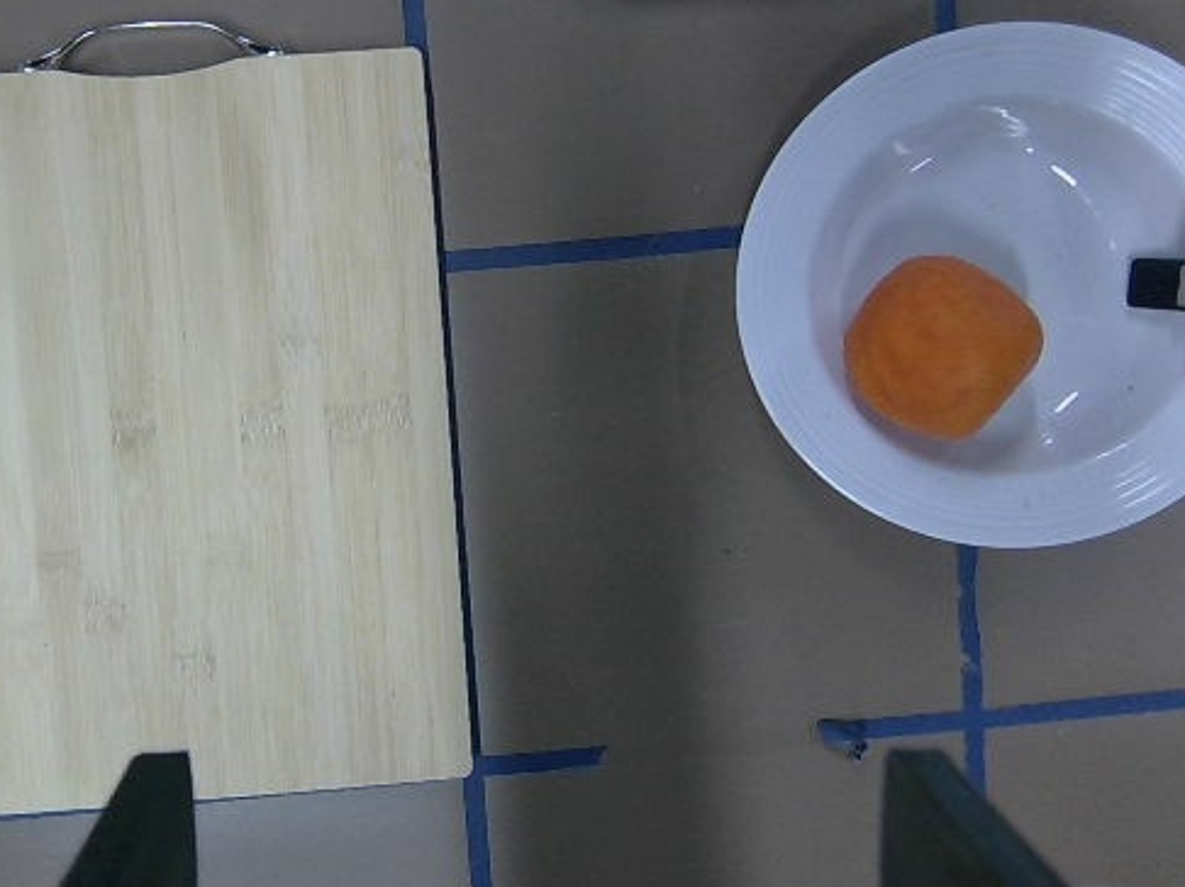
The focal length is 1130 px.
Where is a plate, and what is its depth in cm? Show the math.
Position in the image: (791, 356)
Endpoints: (975, 25), (975, 544)
Apparent size = 544 − 25 = 519 px
Physical size ≈ 23.3 cm
Distance = focal length × physical size ÷ apparent size = 1130 × 23.3 ÷ 519 = 50.7 cm
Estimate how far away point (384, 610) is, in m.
0.52
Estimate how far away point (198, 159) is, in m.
0.50
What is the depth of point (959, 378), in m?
0.48
